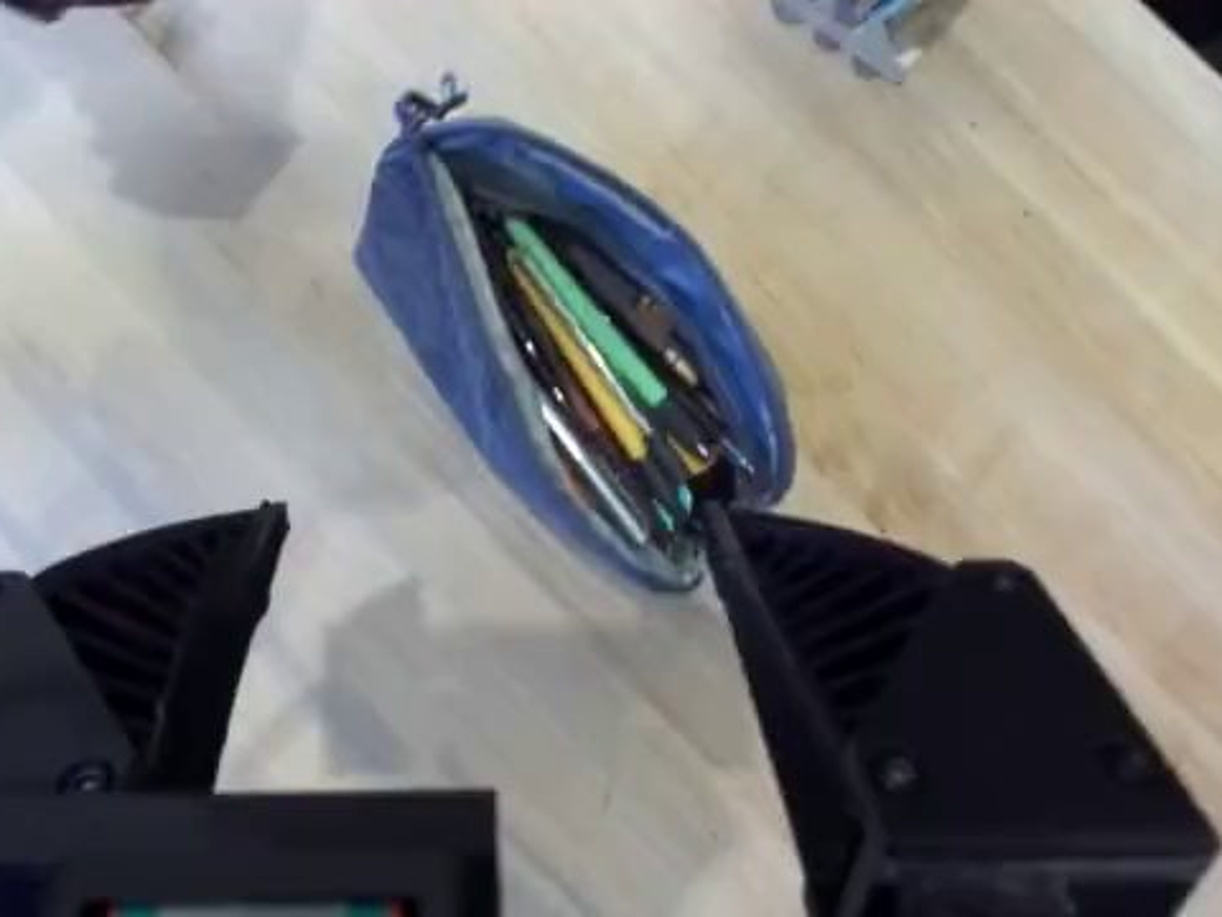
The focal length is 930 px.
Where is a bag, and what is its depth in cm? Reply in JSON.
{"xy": [421, 281], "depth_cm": 41.3}
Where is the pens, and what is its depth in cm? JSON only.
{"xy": [589, 345], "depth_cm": 41.9}
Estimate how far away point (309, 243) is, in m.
0.46
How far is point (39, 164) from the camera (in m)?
0.46
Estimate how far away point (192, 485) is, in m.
0.44
